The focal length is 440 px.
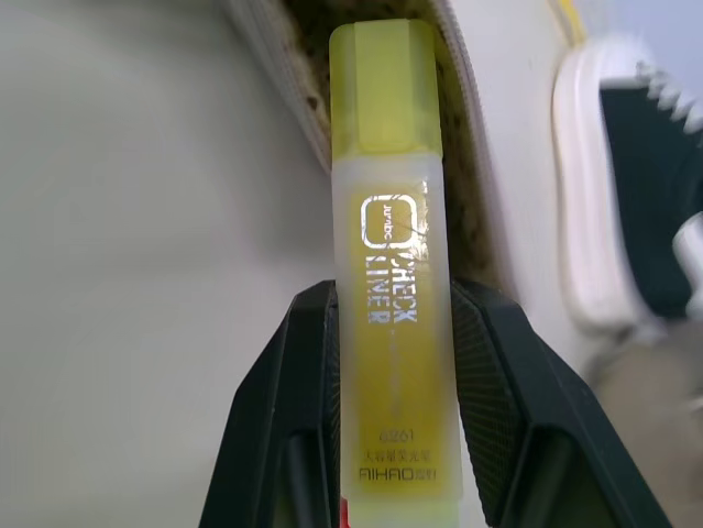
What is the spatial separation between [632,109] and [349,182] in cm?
30.4

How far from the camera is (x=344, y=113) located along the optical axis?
9.1 cm

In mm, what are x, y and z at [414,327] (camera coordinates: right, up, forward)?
(12, -12, 86)

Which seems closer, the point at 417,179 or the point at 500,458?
the point at 500,458

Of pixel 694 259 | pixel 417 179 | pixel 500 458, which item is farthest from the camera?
pixel 694 259

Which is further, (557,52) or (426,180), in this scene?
(557,52)

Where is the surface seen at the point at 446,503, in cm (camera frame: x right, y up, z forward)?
(1.9, -4.9, 8.8)

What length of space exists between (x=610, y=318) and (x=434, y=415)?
10.42 inches

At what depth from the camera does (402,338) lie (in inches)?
3.37

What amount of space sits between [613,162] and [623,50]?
0.104m

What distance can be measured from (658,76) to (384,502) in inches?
14.34

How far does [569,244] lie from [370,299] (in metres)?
0.266

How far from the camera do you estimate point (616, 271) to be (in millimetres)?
297

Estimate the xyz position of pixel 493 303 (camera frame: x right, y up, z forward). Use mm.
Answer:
(25, -7, 78)

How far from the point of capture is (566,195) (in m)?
0.310

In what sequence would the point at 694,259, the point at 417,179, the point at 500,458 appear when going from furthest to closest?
the point at 694,259, the point at 417,179, the point at 500,458

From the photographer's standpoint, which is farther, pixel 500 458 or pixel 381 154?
pixel 381 154

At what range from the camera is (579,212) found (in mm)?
302

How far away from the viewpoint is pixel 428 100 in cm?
9.2

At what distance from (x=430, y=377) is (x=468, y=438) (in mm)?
13

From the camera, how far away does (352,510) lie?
3.39 inches

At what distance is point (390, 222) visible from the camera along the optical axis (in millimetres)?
87

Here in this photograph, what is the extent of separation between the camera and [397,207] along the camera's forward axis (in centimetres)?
8.8
